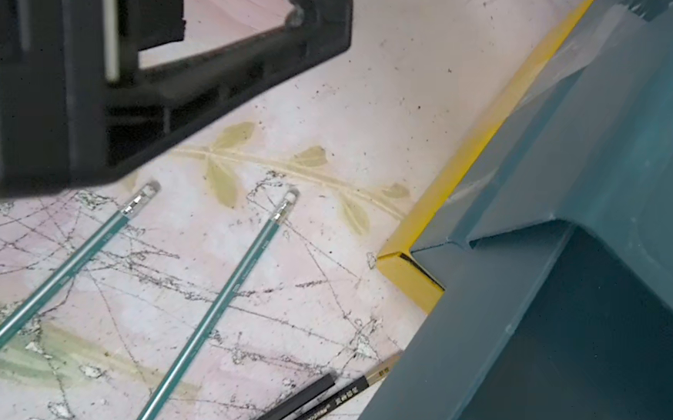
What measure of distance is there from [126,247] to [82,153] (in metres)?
0.234

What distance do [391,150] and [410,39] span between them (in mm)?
76

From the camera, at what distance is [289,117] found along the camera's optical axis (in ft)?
1.109

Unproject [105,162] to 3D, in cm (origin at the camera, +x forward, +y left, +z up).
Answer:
(9.8, 3.7, 0.8)

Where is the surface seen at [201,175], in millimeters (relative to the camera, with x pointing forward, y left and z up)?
(326, 73, 20)

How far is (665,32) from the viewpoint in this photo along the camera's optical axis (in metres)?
0.139

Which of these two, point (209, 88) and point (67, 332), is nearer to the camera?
point (209, 88)

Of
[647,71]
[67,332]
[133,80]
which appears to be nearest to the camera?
[133,80]

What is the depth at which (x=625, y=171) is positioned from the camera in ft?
0.376

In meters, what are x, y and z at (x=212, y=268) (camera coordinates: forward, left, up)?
(0.320, 0.066, -0.030)

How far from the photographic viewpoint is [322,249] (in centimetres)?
33.0

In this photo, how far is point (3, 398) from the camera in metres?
0.301

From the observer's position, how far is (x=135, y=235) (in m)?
0.318

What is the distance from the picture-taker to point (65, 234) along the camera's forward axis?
0.314m

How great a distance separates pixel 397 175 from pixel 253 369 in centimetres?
13.9

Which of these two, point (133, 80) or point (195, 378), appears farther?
point (195, 378)

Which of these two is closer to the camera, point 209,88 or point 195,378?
point 209,88

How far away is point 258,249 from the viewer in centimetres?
31.9

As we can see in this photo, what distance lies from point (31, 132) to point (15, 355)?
251 mm

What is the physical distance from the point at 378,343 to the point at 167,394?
117mm

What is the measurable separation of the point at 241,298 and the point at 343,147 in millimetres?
105

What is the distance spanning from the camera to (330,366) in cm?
32.1

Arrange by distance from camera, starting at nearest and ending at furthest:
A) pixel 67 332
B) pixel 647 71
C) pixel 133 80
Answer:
pixel 133 80 → pixel 647 71 → pixel 67 332
